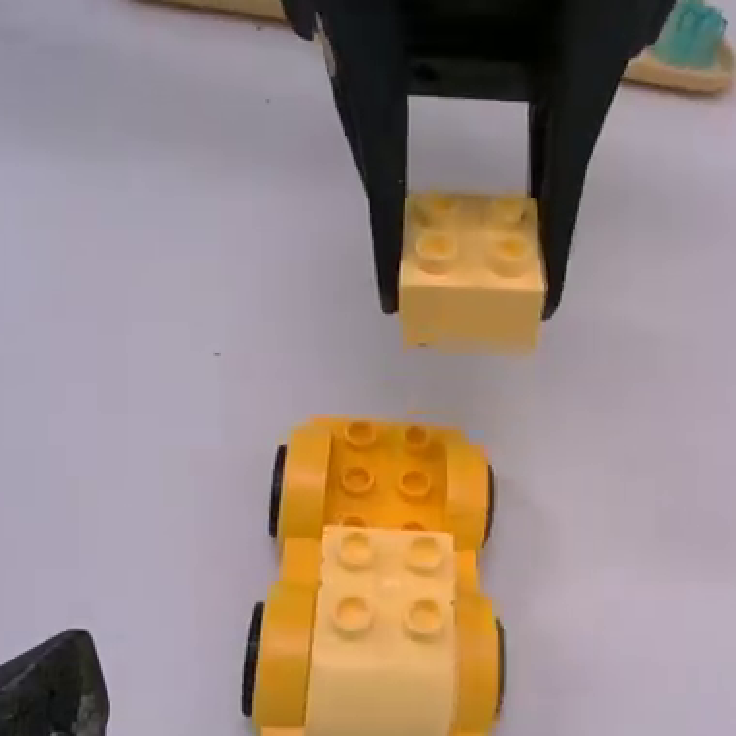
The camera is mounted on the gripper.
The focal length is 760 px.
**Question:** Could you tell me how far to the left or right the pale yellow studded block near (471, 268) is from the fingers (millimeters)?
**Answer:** Left: 1 millimeter

